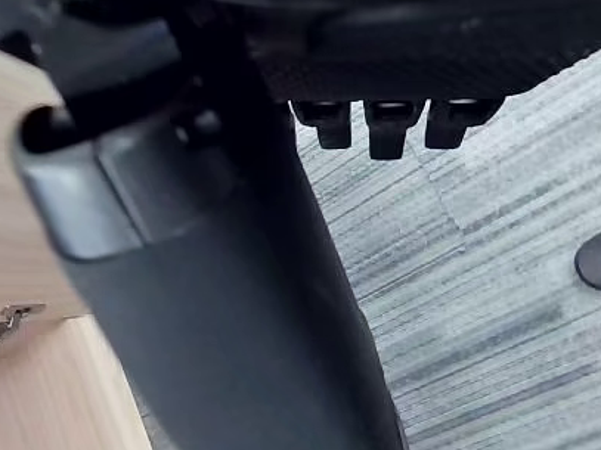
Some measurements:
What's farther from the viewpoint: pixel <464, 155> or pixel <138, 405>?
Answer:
pixel <138, 405>
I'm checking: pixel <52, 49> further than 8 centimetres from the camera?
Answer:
no
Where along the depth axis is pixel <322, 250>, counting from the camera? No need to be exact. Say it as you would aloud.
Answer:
six centimetres
